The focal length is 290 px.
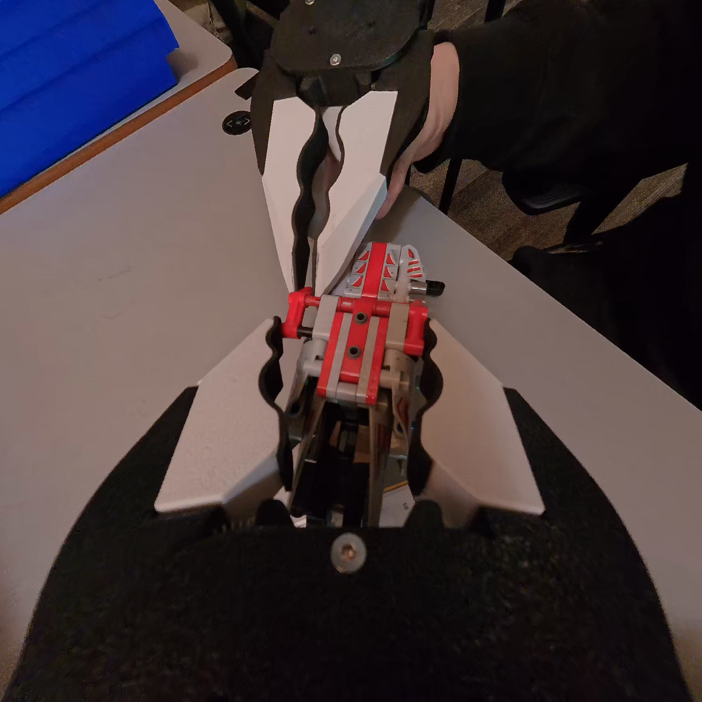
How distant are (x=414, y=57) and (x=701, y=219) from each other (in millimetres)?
236

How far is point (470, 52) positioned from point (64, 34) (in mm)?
346

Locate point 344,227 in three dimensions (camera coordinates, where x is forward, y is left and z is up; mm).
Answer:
(138, 3, 58)

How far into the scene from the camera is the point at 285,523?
2.28 inches

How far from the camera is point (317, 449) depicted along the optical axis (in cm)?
12.6

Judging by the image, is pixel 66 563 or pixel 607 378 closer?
pixel 66 563

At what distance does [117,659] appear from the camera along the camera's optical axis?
0.04m

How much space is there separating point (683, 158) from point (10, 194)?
2.145ft

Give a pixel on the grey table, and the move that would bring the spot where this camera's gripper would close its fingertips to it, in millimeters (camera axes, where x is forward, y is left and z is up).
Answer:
(133, 265), offset (110, 194, 61)

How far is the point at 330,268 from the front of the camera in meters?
0.14

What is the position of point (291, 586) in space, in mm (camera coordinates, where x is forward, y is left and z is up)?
(46, 9, -37)

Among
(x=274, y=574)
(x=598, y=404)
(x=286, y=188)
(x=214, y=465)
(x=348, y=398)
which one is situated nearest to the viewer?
(x=274, y=574)

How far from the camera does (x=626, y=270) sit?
0.932 ft

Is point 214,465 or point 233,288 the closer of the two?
point 214,465

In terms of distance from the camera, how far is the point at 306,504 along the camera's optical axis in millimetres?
128

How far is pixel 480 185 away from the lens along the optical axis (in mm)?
1161

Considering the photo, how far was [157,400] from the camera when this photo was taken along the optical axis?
8.70 inches

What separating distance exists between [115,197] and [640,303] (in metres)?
0.50
